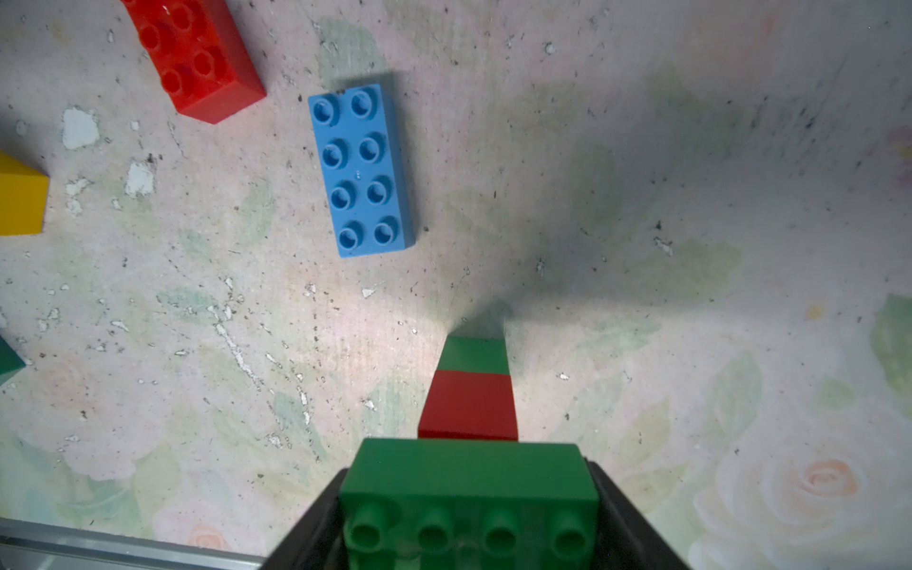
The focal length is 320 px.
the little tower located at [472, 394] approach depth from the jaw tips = 3.2 cm
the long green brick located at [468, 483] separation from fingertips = 2.1 cm
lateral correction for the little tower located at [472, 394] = 0.4 cm to the right
